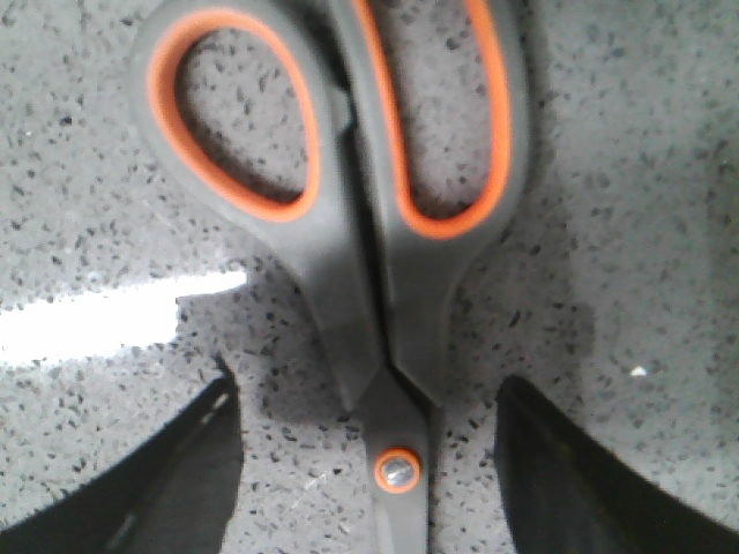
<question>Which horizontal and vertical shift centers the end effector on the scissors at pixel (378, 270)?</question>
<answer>Shift 0 inches to the right and 1 inch up.</answer>
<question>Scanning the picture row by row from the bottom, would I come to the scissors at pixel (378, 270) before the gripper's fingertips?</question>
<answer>No.</answer>
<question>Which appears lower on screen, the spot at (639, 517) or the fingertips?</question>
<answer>The spot at (639, 517) is lower in the image.</answer>
